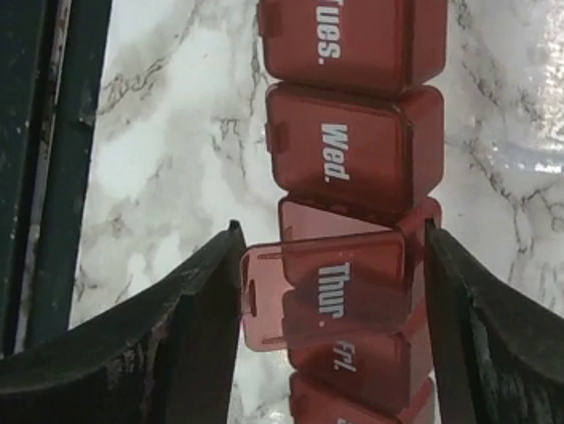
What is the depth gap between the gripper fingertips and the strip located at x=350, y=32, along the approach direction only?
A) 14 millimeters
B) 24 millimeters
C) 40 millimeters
B)
